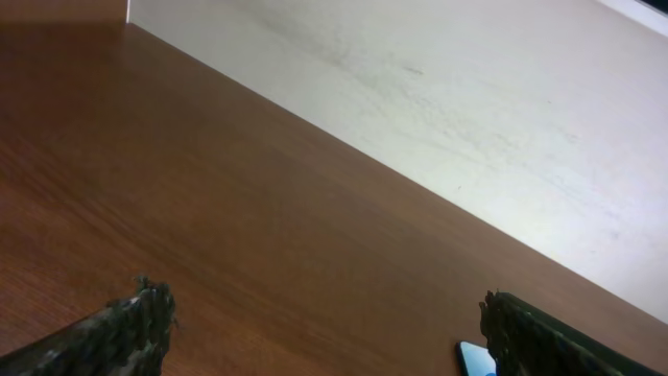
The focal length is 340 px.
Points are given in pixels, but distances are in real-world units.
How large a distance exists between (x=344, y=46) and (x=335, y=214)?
30.4 centimetres

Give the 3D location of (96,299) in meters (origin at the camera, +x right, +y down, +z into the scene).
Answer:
(-0.168, 0.078, 0.236)

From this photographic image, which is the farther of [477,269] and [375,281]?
[477,269]

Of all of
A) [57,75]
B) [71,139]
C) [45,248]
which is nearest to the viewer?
[45,248]

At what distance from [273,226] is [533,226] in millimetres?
495

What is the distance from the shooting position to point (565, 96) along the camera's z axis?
518 millimetres

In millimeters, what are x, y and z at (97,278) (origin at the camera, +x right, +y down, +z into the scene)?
(-176, 66, 248)

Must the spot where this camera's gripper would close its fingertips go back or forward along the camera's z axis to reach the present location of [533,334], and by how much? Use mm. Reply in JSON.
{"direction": "back", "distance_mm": 19}

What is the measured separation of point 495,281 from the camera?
1.602 feet

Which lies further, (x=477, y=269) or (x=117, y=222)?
(x=477, y=269)

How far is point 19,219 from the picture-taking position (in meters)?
0.256

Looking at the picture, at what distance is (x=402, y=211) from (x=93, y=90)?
455 mm

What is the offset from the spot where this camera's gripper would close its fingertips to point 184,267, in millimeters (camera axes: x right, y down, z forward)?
(-127, 33, 191)

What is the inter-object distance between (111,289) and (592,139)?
65.8 cm

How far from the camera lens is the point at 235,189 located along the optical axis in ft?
1.302

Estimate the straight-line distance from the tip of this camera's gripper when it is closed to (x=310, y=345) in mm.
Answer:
211

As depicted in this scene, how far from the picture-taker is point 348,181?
0.532 meters

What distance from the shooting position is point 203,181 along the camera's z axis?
38.3 cm

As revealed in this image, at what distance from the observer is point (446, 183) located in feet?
2.059

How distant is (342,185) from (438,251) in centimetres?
16.9

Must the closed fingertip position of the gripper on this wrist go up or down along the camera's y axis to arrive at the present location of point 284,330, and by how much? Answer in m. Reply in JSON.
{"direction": "down", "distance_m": 0.084}

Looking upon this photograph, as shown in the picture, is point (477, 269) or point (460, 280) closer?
point (460, 280)

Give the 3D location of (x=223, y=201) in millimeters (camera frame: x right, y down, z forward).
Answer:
(-122, 13, 372)

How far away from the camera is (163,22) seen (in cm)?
63.7

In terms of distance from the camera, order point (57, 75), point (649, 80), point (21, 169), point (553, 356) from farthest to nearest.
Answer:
point (649, 80) > point (57, 75) > point (21, 169) > point (553, 356)

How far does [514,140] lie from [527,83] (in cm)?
9.3

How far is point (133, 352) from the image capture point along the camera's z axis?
8.4 cm
